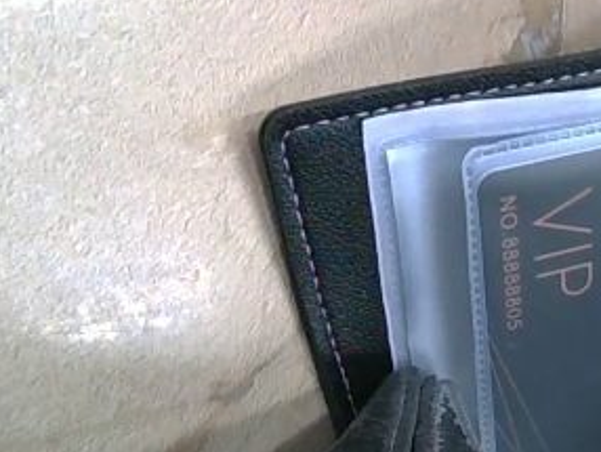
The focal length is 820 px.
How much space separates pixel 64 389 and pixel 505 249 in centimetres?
6.7

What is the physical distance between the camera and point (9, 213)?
0.358 feet

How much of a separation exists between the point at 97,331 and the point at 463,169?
0.186 feet

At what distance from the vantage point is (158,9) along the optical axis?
4.71 inches

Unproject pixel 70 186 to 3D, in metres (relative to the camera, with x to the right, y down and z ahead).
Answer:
(-0.029, -0.005, 0.113)

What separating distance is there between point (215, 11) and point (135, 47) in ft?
0.05

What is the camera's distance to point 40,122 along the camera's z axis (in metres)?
0.11

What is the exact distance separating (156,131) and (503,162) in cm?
5.0

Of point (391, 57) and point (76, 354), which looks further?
point (391, 57)

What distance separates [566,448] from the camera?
0.15m

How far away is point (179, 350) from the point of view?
0.12 metres

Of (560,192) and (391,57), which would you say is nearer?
(560,192)

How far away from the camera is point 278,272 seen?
13.5 cm

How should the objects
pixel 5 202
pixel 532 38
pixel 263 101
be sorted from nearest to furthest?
pixel 5 202
pixel 263 101
pixel 532 38

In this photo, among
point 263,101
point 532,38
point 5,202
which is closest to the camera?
point 5,202

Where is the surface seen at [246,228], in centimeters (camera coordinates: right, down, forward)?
(-0.8, 0.0, 13.0)

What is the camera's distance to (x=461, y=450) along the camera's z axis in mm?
103

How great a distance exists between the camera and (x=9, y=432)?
0.11 metres

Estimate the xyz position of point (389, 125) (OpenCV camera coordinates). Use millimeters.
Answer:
(14, -16, 127)

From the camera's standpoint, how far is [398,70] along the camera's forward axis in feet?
0.49

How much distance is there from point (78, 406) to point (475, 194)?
0.06m
